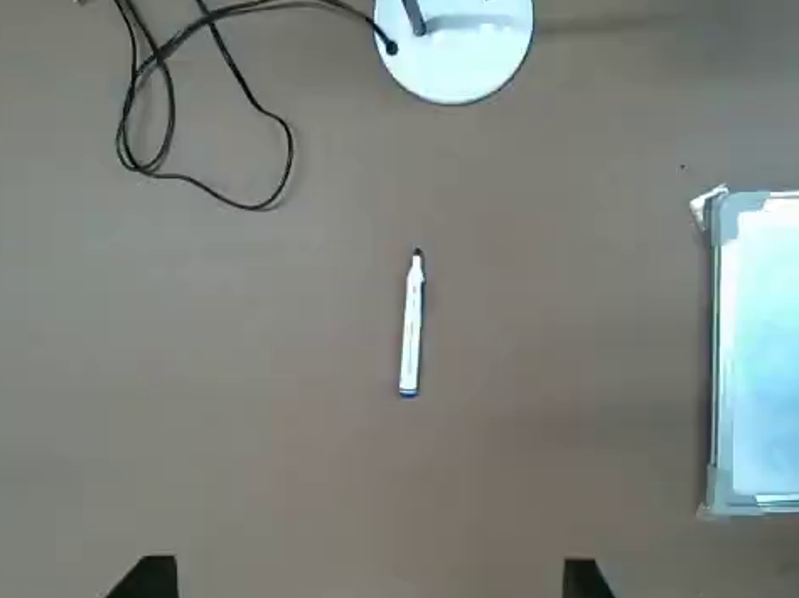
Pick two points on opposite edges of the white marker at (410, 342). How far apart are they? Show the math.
True size ≈ 13.5 cm
Edges: (408, 396), (416, 250)
Size in the image = √((416 - 408)² + (396 - 250)²) = 146 px
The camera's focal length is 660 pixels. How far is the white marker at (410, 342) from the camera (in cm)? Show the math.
Depth = focal length · true size / size in the image = 660 · 13.5 / 146 = 61.0 cm
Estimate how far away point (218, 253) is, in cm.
61.1
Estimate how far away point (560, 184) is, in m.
0.59
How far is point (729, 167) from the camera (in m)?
0.58
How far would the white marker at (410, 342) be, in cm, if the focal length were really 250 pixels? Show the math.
Depth = focal length · true size / size in the image = 250 · 13.5 / 146 = 23.1 cm
